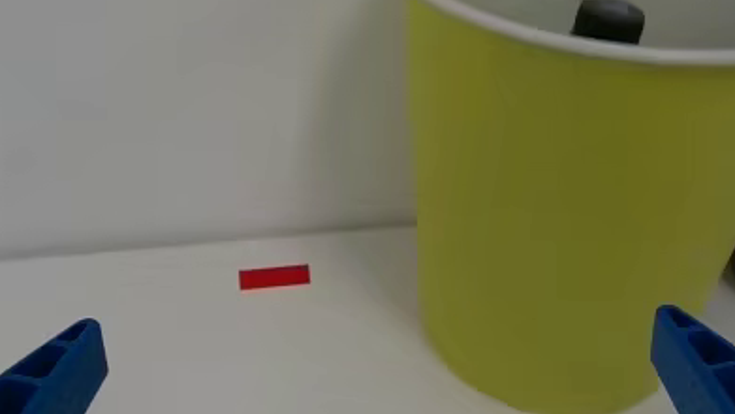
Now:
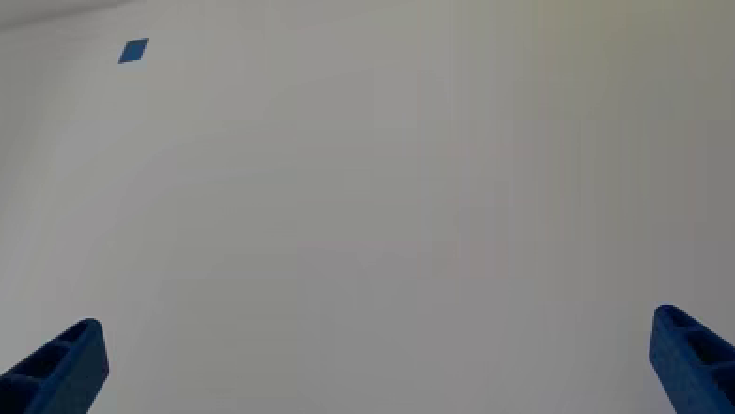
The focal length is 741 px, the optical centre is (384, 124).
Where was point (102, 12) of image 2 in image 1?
out of view
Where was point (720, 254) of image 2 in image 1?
out of view
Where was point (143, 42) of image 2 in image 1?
out of view
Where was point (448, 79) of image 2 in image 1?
out of view
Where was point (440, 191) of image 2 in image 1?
out of view
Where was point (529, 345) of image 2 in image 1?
out of view
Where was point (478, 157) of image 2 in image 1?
out of view
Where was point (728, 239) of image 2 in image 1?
out of view
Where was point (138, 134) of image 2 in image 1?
out of view
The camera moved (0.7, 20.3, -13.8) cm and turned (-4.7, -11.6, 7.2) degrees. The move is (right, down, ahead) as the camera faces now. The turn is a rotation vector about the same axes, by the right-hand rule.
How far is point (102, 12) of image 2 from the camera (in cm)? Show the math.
Same point in image 1: out of view, so can't triangulate
Depth by eye ≈ 67.6 cm
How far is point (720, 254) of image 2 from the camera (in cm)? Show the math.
Same point in image 1: out of view, so can't triangulate
Depth by eye ≈ 31.7 cm
